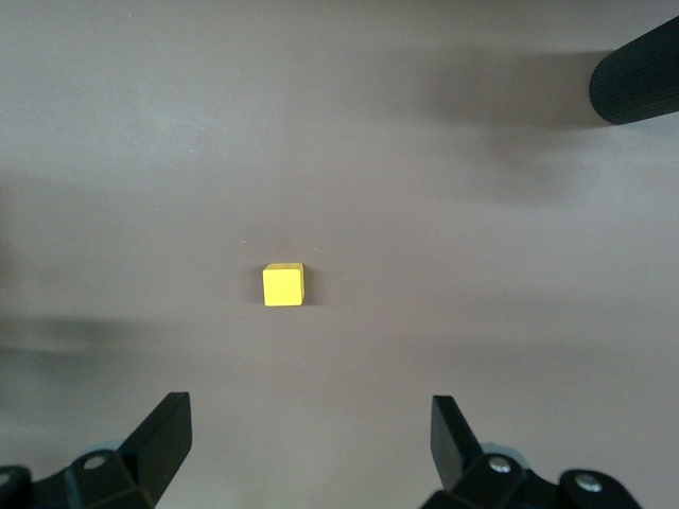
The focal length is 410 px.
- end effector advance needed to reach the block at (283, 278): 14.7in
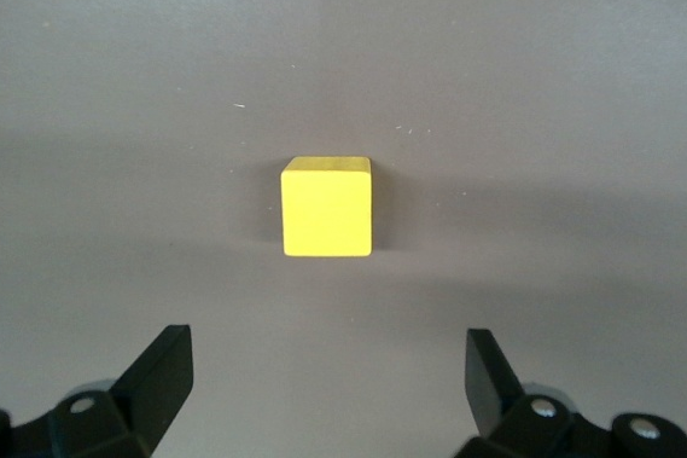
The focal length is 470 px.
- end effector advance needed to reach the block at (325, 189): 3.4in
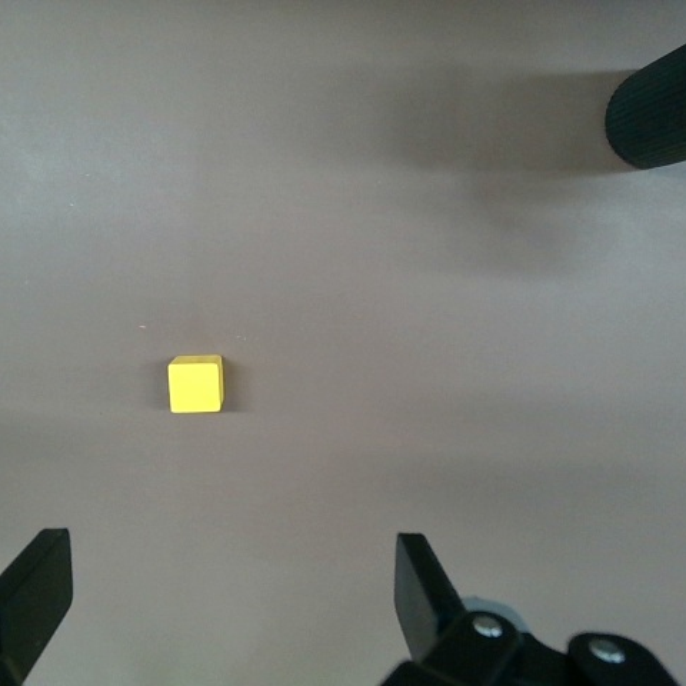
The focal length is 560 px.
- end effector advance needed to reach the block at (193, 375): 14.7in
